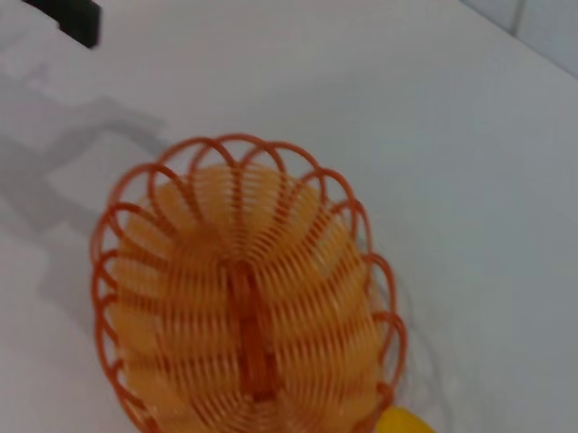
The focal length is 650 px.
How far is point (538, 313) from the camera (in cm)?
32.0
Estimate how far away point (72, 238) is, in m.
0.335
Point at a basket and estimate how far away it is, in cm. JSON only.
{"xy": [252, 339], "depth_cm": 29.4}
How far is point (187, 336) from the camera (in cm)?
28.9
